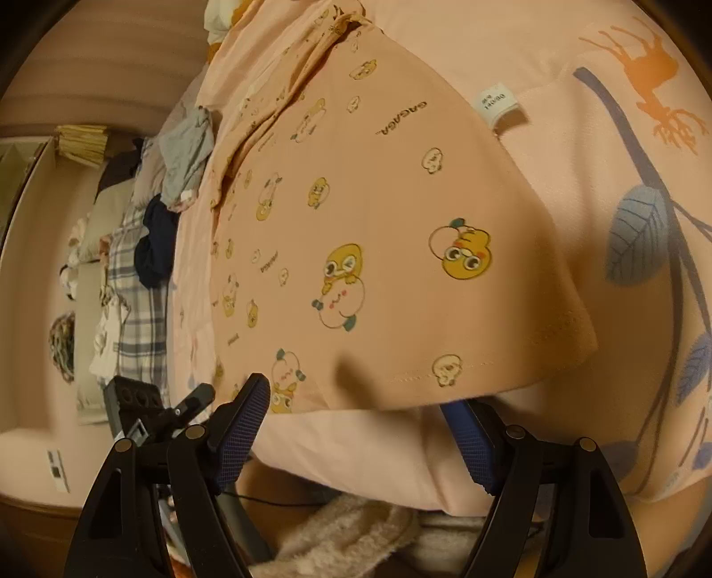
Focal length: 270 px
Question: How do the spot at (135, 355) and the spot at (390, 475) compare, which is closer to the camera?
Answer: That would be the spot at (390, 475).

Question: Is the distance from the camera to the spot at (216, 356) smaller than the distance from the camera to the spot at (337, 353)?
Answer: Nope

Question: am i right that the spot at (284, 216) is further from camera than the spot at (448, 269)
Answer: Yep

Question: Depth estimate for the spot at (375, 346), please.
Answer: About 13.2 centimeters.

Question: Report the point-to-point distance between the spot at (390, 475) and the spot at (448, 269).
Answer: approx 11.4 centimeters

